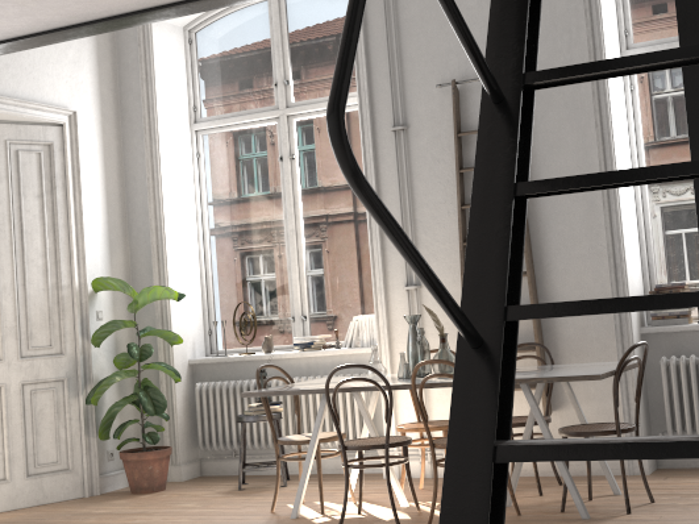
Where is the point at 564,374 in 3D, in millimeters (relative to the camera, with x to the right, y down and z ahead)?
(1167, 611, 6353)

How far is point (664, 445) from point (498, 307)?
14.4 inches

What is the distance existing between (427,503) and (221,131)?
3.89m

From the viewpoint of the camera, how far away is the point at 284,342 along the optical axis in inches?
372

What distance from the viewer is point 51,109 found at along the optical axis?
345 inches

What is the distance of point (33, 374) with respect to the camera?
339 inches

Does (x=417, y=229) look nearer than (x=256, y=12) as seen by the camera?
Yes

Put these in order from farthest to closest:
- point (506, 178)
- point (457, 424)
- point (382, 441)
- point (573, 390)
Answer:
point (573, 390)
point (382, 441)
point (506, 178)
point (457, 424)

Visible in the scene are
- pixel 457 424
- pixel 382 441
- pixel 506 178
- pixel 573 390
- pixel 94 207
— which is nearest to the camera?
pixel 457 424

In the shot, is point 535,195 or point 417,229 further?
point 417,229

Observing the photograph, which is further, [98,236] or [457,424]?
[98,236]

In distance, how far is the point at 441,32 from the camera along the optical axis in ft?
27.3

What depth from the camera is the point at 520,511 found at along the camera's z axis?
22.0ft

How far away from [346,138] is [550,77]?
74 cm

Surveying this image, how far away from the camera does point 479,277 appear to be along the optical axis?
1983 millimetres

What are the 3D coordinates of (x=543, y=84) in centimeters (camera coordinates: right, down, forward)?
(37, -34, 221)

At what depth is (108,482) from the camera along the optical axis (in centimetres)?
899

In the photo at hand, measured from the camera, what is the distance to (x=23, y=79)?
8.54 meters

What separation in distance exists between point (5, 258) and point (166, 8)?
14.6 feet

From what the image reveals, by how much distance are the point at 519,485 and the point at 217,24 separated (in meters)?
4.60

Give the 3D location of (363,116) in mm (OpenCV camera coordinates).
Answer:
(107, -1076, 8596)

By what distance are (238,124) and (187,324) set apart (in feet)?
5.57

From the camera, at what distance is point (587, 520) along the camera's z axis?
627 centimetres
